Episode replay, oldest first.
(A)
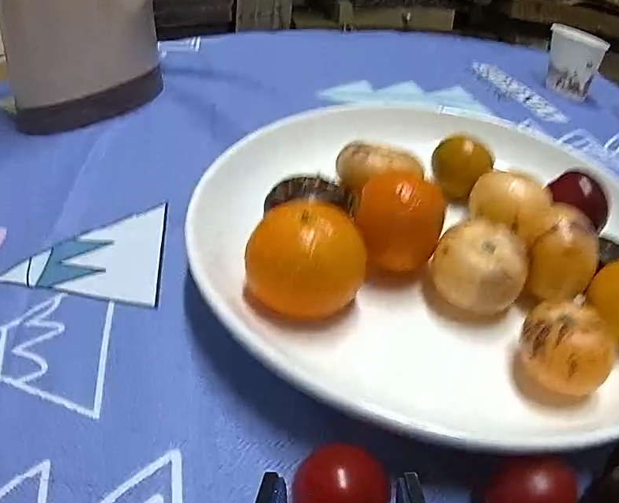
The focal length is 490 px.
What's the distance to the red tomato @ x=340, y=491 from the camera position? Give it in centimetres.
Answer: 12.3 cm
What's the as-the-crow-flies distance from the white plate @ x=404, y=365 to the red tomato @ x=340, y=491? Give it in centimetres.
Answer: 7.0 cm
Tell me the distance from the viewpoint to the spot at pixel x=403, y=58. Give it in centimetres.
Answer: 56.6 cm
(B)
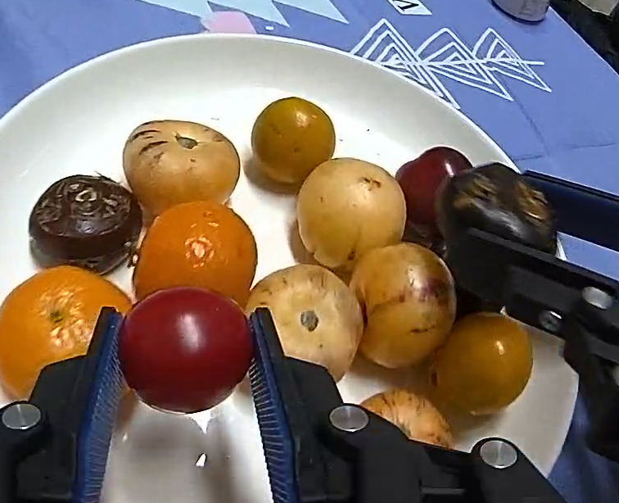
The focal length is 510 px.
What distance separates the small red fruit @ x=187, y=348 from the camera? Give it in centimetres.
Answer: 10.2 cm
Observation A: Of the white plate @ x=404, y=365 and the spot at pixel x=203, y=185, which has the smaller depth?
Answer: the white plate @ x=404, y=365
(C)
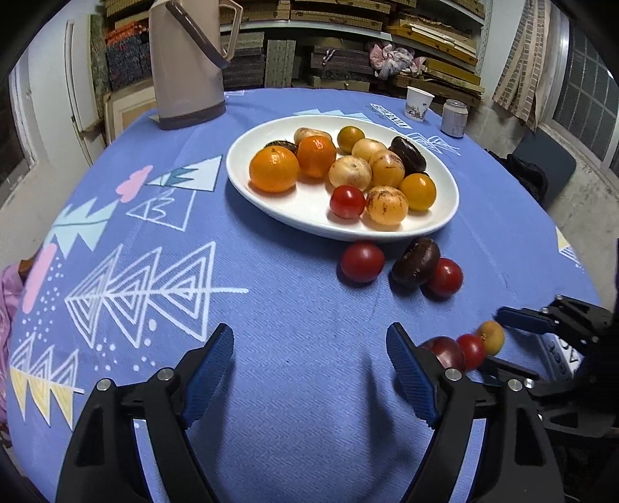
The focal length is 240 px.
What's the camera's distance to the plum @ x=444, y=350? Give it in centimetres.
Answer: 11.4 cm
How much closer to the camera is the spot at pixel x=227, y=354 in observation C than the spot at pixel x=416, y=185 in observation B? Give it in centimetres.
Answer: 10.2 cm
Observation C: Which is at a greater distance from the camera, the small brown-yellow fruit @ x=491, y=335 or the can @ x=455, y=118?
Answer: the can
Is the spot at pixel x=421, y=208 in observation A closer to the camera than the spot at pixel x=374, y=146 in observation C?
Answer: yes
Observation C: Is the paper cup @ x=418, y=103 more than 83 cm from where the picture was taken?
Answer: no
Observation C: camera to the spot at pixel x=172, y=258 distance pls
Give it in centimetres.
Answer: 17.9 cm
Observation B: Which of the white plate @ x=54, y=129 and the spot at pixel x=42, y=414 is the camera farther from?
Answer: the white plate @ x=54, y=129
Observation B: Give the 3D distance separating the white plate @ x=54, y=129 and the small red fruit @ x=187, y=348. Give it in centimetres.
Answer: 14.6 cm
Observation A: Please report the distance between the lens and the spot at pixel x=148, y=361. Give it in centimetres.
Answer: 19.2 cm
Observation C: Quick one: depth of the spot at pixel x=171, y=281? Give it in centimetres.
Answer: 16.5 cm
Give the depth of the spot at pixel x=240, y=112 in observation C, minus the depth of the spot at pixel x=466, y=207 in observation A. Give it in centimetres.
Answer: 14.3 cm
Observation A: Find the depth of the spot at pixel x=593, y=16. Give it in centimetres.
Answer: 122.8 cm
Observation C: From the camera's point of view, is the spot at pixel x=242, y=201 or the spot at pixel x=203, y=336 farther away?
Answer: the spot at pixel x=242, y=201
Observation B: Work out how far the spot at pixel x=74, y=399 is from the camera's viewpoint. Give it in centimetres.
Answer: 8.3 cm
